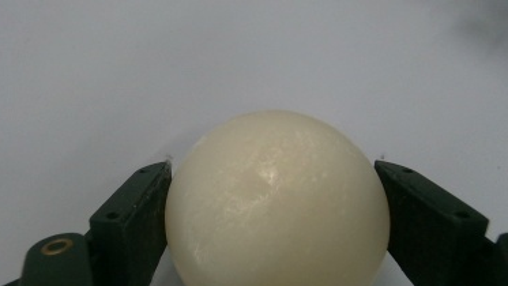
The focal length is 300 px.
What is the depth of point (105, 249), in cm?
6.6
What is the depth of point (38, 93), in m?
0.133
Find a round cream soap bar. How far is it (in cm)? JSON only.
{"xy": [278, 214], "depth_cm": 7.1}
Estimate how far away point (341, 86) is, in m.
0.140
